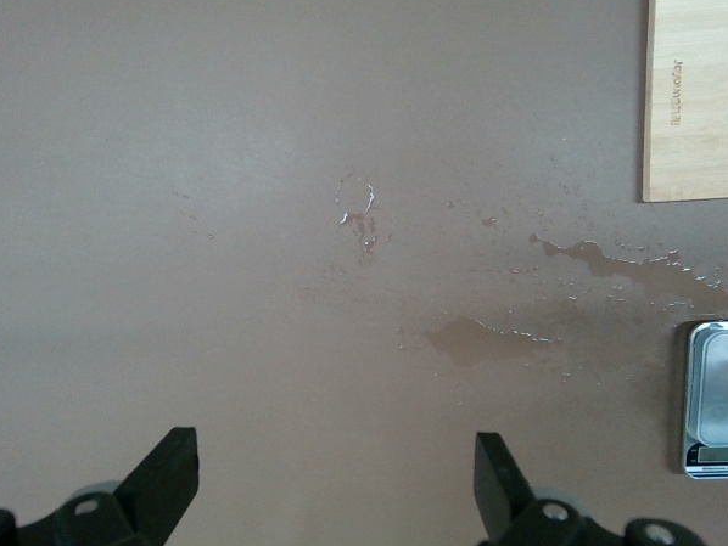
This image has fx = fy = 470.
A string stretched from point (718, 389) to point (335, 202) would measure 0.503 meters.
From the viewpoint of this photo, point (368, 476) is 0.620 meters away.
distance from point (368, 476) to point (289, 344) is roughly 0.206 meters
Point (278, 72) and point (528, 417) sit about 0.524 meters from each other.
Relative to the camera, point (380, 270) sits at a depth of 0.580 meters.
Looking through the camera, point (278, 72) is about 0.551 meters away.
Seen from the camera, point (289, 344) lies at a depth of 0.598 meters.
